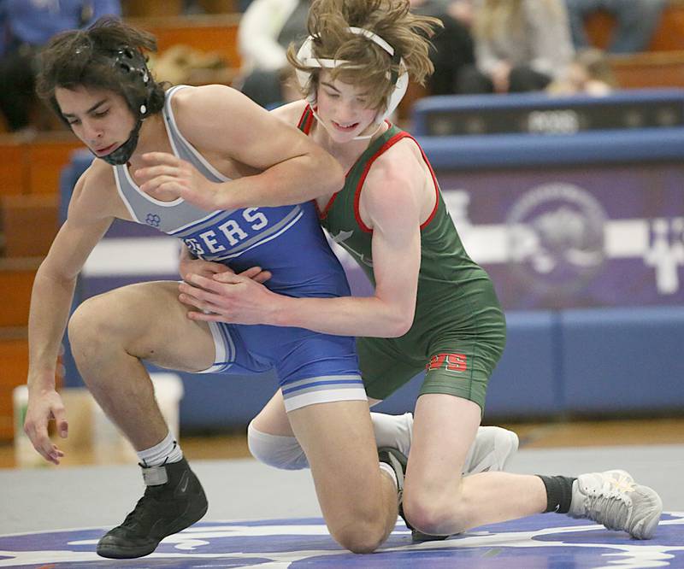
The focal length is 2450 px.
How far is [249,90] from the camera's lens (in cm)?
1284

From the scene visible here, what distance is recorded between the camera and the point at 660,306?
10.8 meters

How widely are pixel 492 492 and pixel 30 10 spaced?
8.49 metres

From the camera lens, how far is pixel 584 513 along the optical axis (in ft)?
19.1

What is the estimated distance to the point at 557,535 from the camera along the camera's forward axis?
586cm

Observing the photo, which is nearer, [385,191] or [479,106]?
[385,191]

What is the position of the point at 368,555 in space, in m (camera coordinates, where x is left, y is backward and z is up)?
(-0.06, -5.50, -0.61)

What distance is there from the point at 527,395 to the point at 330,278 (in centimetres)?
468

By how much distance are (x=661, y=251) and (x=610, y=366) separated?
58 centimetres

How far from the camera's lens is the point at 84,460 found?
10102mm

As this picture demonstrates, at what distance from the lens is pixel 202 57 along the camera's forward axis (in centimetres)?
1412

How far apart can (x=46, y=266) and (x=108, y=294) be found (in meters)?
0.20

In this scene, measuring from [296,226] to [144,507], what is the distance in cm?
77

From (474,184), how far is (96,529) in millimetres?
4323

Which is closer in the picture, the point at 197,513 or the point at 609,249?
the point at 197,513

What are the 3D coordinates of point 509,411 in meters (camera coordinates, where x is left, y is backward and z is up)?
(-0.73, -10.67, -0.55)

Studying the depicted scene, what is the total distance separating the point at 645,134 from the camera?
1082cm

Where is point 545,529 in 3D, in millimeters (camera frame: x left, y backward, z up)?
(-504, -6078, -609)

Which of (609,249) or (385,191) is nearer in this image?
(385,191)

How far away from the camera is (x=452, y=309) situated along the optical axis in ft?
19.9

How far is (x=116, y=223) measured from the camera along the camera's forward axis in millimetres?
10789
